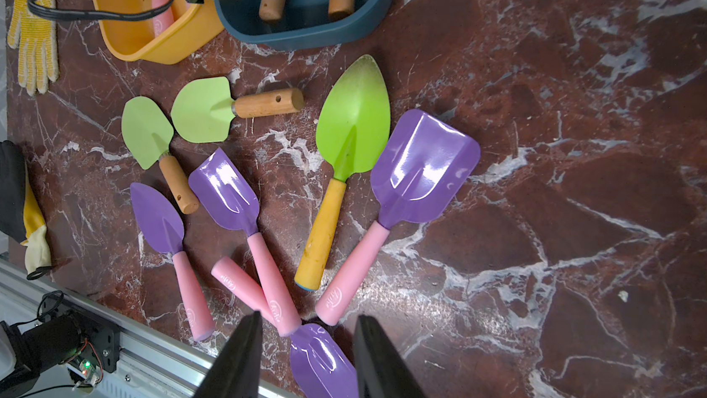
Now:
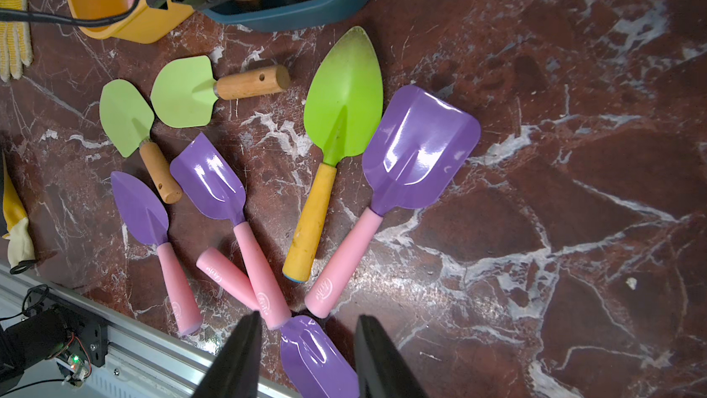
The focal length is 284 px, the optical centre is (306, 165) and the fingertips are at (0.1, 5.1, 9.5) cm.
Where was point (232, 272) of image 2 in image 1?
[245, 280]
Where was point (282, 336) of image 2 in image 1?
[291, 344]
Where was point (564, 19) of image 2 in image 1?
[556, 52]
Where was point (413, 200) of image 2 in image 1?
[418, 214]
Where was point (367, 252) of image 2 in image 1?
[374, 263]
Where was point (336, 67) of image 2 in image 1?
[347, 90]
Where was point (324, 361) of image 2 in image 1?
[333, 369]
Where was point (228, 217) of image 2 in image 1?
[242, 227]
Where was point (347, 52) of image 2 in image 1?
[357, 77]
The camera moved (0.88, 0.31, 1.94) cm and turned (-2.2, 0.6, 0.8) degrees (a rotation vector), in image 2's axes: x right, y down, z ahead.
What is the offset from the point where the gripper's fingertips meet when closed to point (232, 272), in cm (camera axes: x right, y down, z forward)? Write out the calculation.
Same point in image 1: (245, 280)
Lens distortion: small
Without the rotation = (245, 280) rotated by (2.2, -0.6, -0.8) degrees = (244, 269)
Parallax in x = 244 - 232 = 12 px
Pixels from centre = 244 - 306 = -62 px
Depth = (focal length * move right - pixels from centre * move ahead) / parallax = (284 * 0.88 - (-62) * 1.94) / 12 = (249.92 - (-120.28)) / 12 = 370.2 / 12 = 30.8 cm
Right of the camera ≈ -8.1 cm
Down from the camera ≈ 10.8 cm
Offset = (right, down, depth) - fingertips = (-8.1, 10.8, 30.8) - (0.1, 5.1, 9.5) = (-8.2, 5.7, 21.3) cm
Would the fingertips close on that exact spot? no
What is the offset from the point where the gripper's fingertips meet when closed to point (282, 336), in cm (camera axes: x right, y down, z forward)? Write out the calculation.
Same point in image 1: (291, 344)
Lens distortion: small
Without the rotation = (291, 344) rotated by (2.2, -0.6, -0.8) degrees = (291, 329)
Parallax in x = 291 - 282 = 9 px, too small to triangulate
Depth by eye ≈ 29.9 cm
Right of the camera ≈ -2.6 cm
Down from the camera ≈ 16.9 cm
Offset = (right, down, depth) - fingertips = (-2.6, 16.9, 29.9) - (0.1, 5.1, 9.5) = (-2.7, 11.8, 20.4) cm
Would the fingertips close on that exact spot? no
